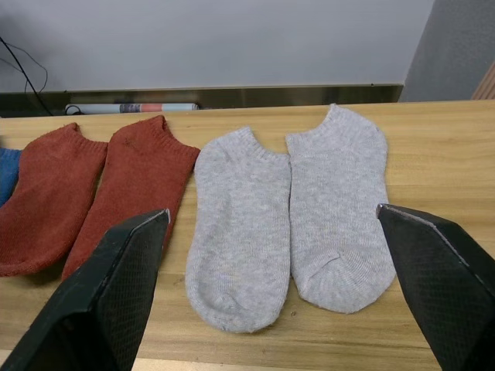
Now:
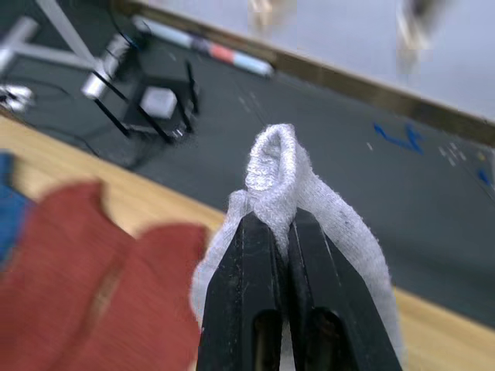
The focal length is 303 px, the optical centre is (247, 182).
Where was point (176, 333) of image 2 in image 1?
[163, 178]
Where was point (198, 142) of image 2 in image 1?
hidden
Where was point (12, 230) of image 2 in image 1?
[11, 172]
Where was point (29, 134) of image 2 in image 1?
[5, 122]
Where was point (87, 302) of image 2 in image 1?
[87, 188]
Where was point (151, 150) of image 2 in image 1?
hidden
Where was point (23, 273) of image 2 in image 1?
[29, 189]
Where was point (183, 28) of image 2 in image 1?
[111, 101]
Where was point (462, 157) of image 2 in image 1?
hidden
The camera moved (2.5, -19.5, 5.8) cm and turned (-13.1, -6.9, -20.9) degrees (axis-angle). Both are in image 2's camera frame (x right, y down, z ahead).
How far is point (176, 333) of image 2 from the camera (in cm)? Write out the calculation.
Match in image 1: (163, 178)
Lens distortion: small
Without the rotation = (163, 178) rotated by (13.1, 6.9, 20.9) degrees = (218, 86)
Disparity in y = 86 − 333 = -247 px
Pixels from centre = 86 − 182 = -96 px
Depth = (focal length × move down − pixels from centre × move ahead) ÷ disparity = (303 × (-19.5) − (-96) × 5.8) ÷ (-247) = (-5908.5 − (-556.8)) ÷ (-247) = -5351.7 ÷ (-247) = 21.7 cm
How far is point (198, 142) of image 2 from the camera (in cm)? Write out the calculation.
Match in image 1: hidden, so can't triangulate
Depth ≈ 97.6 cm
